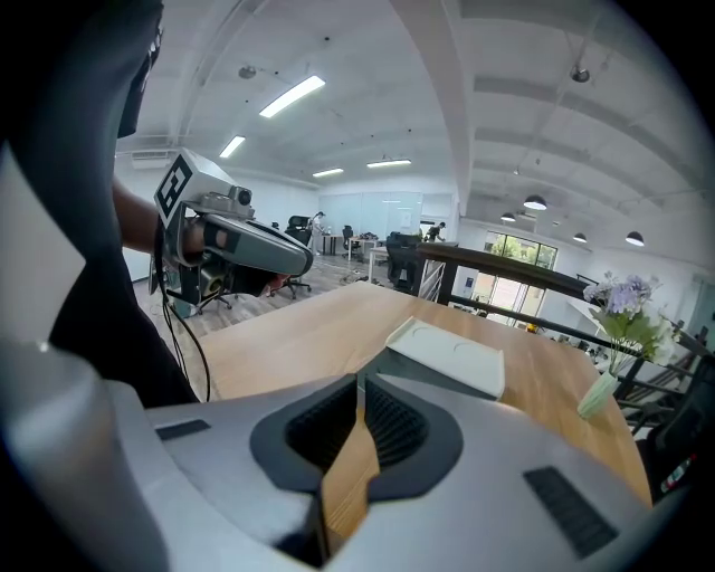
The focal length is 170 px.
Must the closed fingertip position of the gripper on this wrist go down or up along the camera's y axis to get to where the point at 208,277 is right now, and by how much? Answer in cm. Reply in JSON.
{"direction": "up", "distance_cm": 6.6}

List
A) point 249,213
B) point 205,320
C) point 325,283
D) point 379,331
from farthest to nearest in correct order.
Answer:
point 325,283
point 205,320
point 379,331
point 249,213

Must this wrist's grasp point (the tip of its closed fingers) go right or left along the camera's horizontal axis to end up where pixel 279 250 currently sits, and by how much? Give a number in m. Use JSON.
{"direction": "left", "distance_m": 0.063}

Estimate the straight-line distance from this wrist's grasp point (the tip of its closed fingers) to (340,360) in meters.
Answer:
0.304

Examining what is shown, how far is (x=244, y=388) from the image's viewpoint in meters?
0.268

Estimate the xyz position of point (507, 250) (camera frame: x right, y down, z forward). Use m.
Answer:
(5.118, -1.352, 4.673)

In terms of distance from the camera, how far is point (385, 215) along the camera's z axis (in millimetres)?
5081

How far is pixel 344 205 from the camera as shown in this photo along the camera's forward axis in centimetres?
557.2

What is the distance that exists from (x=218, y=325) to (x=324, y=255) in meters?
4.548

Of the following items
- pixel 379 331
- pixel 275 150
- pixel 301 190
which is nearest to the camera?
pixel 379 331

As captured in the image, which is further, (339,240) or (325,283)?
(339,240)

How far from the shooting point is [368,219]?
5.351 metres

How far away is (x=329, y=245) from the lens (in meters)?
5.954

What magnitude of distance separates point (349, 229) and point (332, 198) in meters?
1.543

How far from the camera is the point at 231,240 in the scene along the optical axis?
0.123 m

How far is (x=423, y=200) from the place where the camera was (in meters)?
4.607

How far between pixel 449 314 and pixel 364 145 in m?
4.963

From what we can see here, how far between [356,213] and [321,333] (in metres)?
5.675

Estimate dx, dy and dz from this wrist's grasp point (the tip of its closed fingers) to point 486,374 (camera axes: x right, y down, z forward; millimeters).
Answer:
(249, 110, 152)

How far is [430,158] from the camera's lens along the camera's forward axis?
3651 mm

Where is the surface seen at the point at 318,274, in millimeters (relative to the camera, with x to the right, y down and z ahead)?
(-949, -354, 3799)

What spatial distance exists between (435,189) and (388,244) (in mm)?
3639

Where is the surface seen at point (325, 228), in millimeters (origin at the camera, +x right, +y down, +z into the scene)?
(-1296, -2298, 6038)

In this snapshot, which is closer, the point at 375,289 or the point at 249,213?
the point at 249,213

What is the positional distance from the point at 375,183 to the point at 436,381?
5.973 metres

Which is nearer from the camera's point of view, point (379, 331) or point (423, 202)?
point (379, 331)

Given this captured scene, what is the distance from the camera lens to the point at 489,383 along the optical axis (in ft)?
0.779
